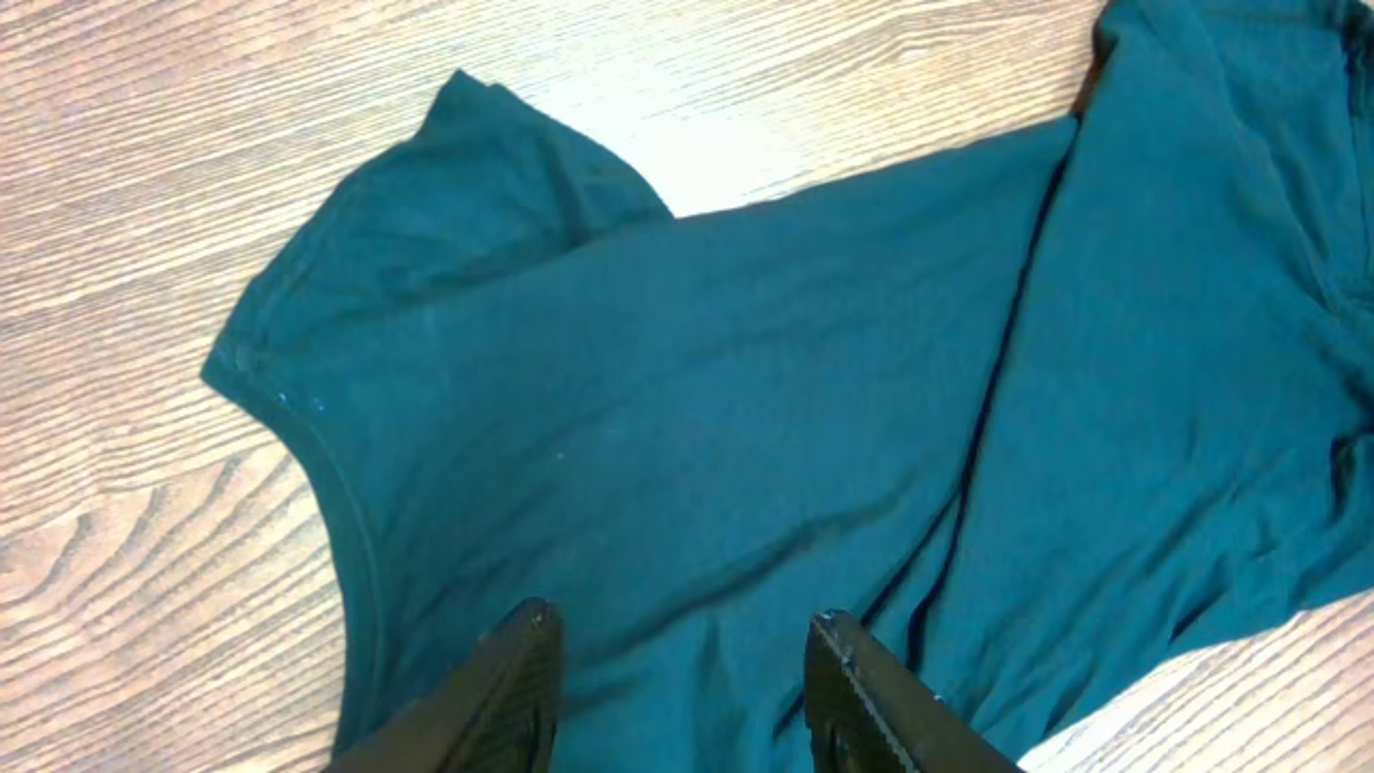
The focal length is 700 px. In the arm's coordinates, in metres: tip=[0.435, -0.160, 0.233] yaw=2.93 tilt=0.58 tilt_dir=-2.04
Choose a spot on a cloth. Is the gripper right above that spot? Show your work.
Cloth: pixel (952, 396)
Where the gripper would land: (604, 513)
Error right in the picture ≈ 0.178 m
Error up in the picture ≈ 0.059 m
Picture right, in the arm's axes = (cos(yaw), sin(yaw)) = (cos(2.93), sin(2.93)) = (-0.978, 0.210)
Picture up, in the arm's axes = (-sin(yaw), cos(yaw)) = (-0.210, -0.978)
Move = error right × picture right + error up × picture up = 0.178 × (-0.978, 0.210) + 0.059 × (-0.210, -0.978) = (-0.186, -0.020) m
New position = tip + move = (0.435, -0.160) + (-0.186, -0.020) = (0.249, -0.180) m
Length of the move = √((-0.186)² + (-0.020)²) = 0.187 m
Lined up (within 0.02 m)? 0.187 ≥ 0.02, so no
